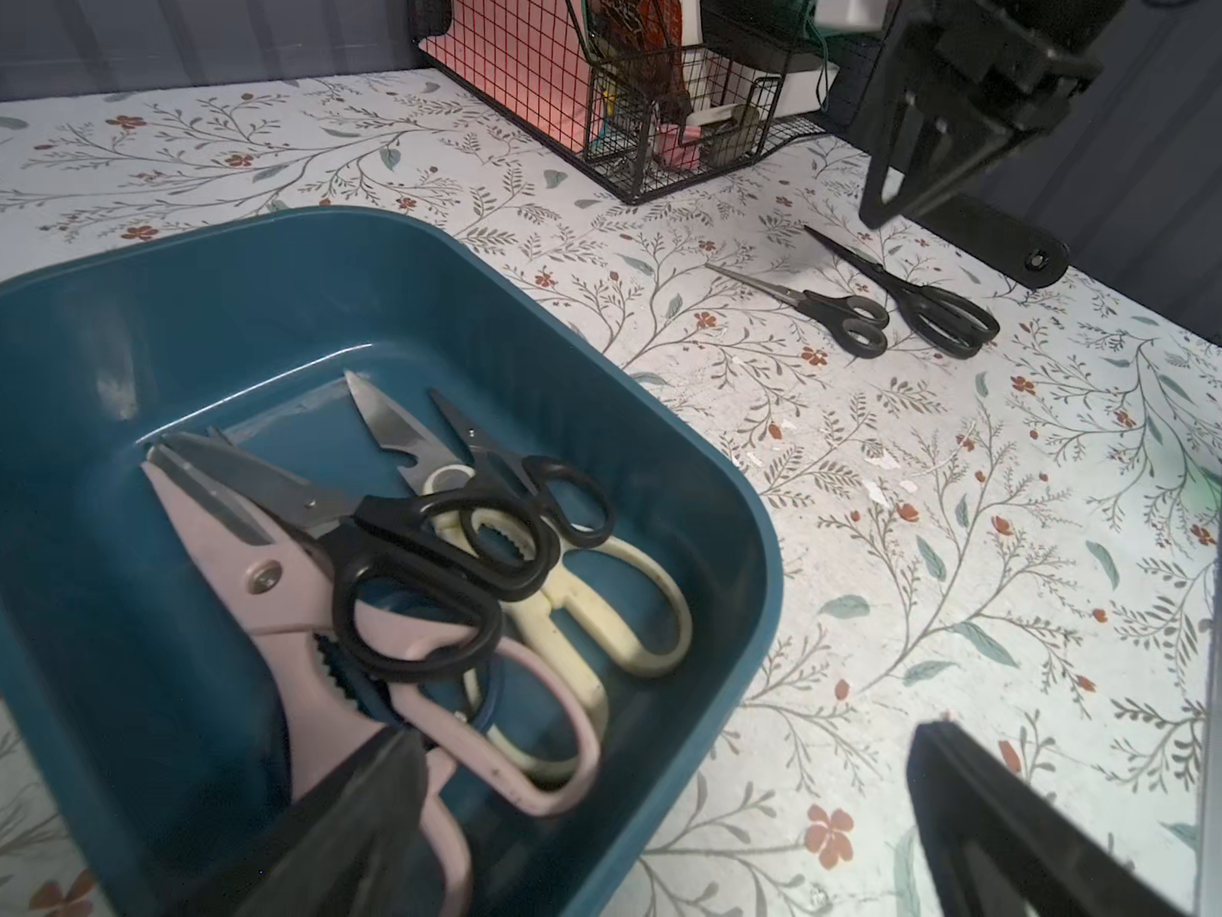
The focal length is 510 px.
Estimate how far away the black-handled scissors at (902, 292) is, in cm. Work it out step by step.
Real size ≈ 15.5 cm
Opposite edges: (815, 239), (984, 343)
Size in pixels = √((984 − 815)² + (343 − 239)²) = 198 px
Distance from the camera = focal length × real size / size in pixels = 510 × 15.5 / 198 = 39.9 cm
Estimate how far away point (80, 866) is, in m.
0.135
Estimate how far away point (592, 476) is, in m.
0.229
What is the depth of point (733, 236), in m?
0.414
